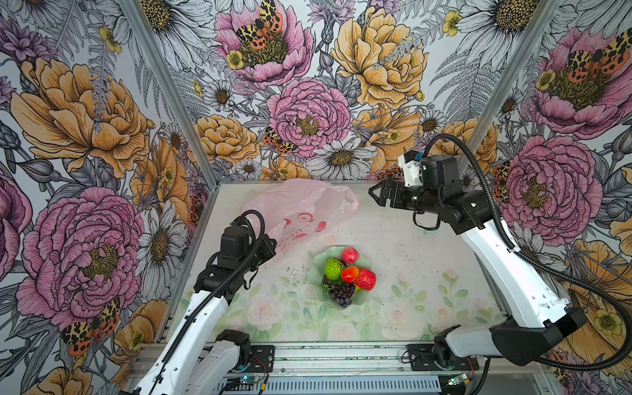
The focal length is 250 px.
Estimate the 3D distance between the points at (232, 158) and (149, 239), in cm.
51.4
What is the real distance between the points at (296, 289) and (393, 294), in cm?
34.4
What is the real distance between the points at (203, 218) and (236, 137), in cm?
40.5
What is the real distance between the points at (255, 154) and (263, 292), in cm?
62.2
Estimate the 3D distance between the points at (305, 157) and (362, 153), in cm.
26.6
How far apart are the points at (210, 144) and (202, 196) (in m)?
0.251
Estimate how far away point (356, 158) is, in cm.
119.1
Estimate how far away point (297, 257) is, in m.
0.976
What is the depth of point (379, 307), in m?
0.857
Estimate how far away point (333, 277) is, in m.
0.824
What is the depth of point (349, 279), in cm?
79.1
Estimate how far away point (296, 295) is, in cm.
88.0
